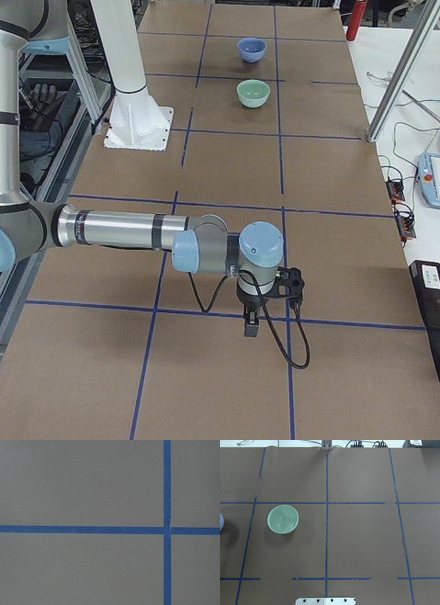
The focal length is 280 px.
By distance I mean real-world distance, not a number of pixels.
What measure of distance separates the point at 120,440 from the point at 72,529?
0.135 meters

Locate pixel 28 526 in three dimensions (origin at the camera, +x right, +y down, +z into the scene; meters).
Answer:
(-0.108, 0.006, 0.376)

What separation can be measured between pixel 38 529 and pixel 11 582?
0.078 metres

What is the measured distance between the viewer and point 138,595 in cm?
35.8

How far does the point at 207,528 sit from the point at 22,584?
0.838 ft

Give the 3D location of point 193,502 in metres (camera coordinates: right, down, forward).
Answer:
(0.110, -0.027, 0.367)

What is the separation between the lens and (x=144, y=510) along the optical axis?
0.369 m

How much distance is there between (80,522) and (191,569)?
0.523 feet

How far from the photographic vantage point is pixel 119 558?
1.195ft

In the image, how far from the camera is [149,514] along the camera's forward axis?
14.50 inches

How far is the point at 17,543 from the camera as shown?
374mm

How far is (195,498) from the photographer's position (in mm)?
367

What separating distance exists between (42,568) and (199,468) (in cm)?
24.6

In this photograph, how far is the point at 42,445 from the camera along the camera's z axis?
1.271 ft

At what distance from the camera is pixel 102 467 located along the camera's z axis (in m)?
0.379

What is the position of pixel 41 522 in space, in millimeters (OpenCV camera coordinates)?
(-91, 0, 376)

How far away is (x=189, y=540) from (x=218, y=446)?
131mm

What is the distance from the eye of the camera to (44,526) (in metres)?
0.375
